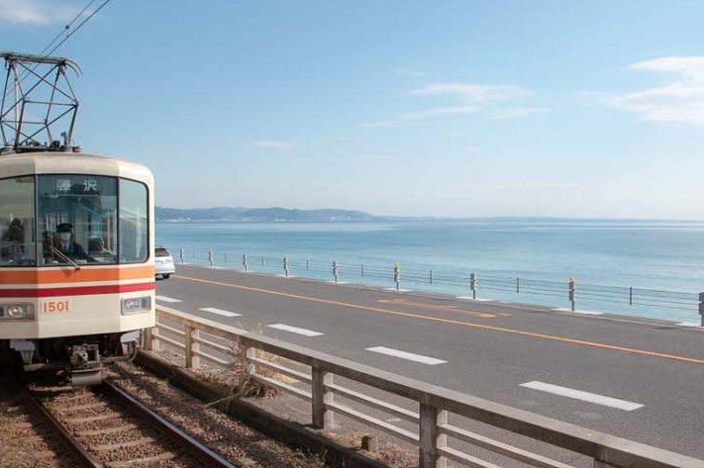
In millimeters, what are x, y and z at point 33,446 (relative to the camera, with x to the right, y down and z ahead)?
(-3717, 2486, 7921)

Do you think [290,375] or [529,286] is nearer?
[290,375]

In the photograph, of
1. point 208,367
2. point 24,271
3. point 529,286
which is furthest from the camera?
point 529,286

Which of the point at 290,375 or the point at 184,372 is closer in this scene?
the point at 290,375

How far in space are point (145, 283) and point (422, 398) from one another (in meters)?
5.55

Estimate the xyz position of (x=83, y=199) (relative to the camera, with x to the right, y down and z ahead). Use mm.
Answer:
(-3751, -477, 9627)

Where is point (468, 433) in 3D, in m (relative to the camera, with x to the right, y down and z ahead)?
(1.03, 1.76, 5.97)

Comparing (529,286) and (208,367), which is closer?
(208,367)

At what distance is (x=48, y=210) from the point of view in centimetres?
942

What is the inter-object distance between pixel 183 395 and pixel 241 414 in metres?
1.71

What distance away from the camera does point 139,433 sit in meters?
8.31

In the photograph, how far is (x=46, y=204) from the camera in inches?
370

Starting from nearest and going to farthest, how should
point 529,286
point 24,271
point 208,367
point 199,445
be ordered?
point 199,445, point 24,271, point 208,367, point 529,286

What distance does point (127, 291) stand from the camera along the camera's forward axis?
992cm

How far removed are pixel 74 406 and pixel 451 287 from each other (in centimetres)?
5744

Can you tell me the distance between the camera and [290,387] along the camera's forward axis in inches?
330

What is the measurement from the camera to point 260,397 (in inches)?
352

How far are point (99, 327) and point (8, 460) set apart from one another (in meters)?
2.61

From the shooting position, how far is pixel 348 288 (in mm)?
27562

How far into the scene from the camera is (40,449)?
308 inches

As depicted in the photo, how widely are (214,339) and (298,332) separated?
6.44ft

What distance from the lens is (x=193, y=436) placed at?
801cm

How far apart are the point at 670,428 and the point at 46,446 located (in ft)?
25.0
